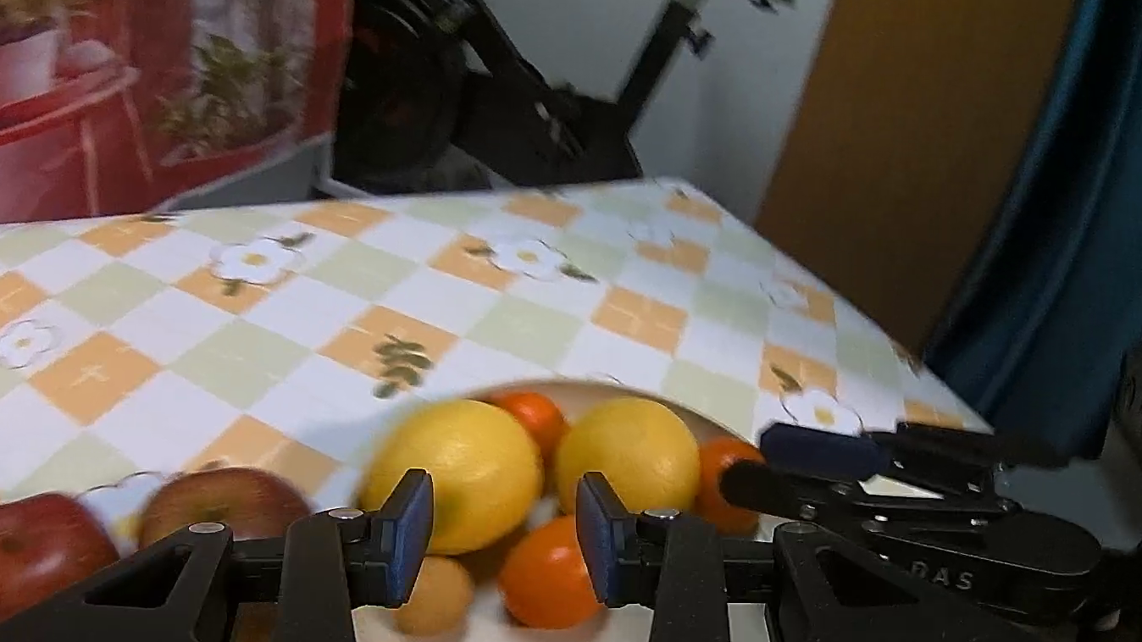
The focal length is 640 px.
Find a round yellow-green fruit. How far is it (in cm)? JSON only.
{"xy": [482, 461], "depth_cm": 21.2}
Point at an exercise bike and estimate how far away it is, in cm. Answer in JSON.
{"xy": [417, 109], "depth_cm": 130.4}
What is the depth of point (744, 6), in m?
1.152
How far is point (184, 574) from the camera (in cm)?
7.7
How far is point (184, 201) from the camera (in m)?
0.997
